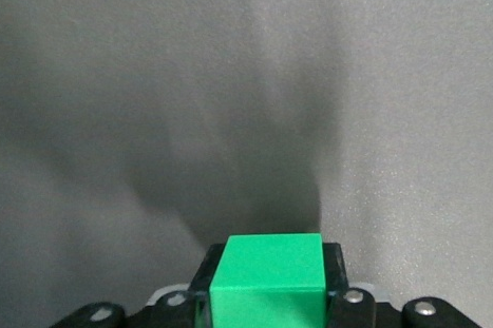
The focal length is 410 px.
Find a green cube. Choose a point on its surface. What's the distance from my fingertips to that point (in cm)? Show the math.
Where the fingertips would meet: pixel (276, 284), depth ≈ 16.4 cm
Green cube: pixel (267, 289), depth ≈ 12.0 cm
Ahead = object depth - fingertip depth = 12.0 - 16.4 = -4.4 cm
Right of the fingertips ≈ 0.0 cm
Down from the fingertips ≈ -1.5 cm
Total distance = √(ahead² + right² + down²) = √((-4.4)² + 0.0² + (-1.5)²) = 4.6 cm
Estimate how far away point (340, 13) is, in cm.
15.1
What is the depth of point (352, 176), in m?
0.17
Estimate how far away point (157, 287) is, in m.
0.17
